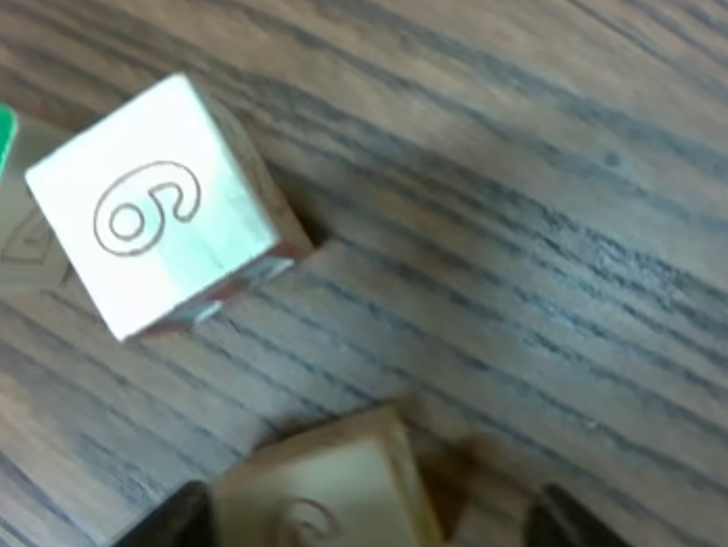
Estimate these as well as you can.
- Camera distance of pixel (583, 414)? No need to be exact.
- 12 centimetres
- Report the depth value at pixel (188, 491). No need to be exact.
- 9 centimetres
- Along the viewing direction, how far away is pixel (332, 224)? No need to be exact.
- 13 centimetres
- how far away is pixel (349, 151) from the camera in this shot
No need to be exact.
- 13 centimetres
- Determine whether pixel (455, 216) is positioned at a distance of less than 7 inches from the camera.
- yes
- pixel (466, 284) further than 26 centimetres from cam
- no
